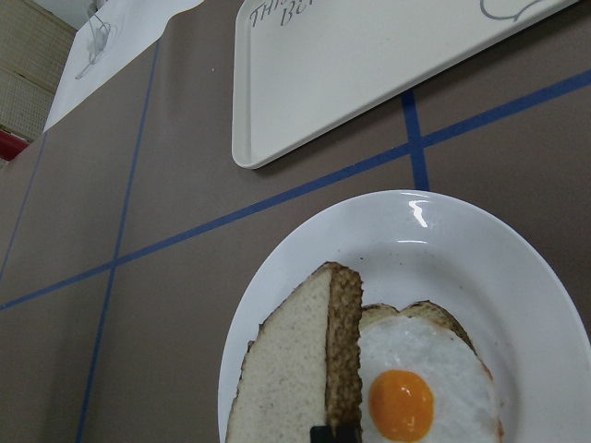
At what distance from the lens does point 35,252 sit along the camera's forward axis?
25.15 inches

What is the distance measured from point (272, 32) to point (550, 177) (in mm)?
335

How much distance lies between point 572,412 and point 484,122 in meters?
0.170

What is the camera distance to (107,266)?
50.1cm

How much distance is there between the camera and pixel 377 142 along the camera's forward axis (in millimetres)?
316

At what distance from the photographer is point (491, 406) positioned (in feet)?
0.636

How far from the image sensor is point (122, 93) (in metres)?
0.658

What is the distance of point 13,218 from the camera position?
0.750 metres

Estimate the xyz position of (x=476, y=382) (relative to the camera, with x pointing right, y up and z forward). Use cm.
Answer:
(8.5, -7.6, 19.9)

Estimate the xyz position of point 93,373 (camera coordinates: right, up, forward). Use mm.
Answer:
(-209, -159, 441)

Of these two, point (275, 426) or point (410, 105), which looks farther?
point (410, 105)

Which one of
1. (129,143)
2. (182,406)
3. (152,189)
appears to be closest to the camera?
(182,406)

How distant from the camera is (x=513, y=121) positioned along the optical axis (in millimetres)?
256

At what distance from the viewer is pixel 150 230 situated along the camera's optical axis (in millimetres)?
468

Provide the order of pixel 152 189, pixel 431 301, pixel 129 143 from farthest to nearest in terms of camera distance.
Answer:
1. pixel 129 143
2. pixel 152 189
3. pixel 431 301

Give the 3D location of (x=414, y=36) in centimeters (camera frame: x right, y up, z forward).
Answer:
(9.2, 14.3, 33.0)

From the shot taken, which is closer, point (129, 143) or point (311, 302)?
point (311, 302)

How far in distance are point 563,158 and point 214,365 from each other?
0.911 feet

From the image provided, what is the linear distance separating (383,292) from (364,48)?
21.8 cm

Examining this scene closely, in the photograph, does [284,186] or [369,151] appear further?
[284,186]

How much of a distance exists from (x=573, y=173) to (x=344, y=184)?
0.146 metres

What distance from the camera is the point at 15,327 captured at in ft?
1.926

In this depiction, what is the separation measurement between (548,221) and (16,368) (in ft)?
2.017
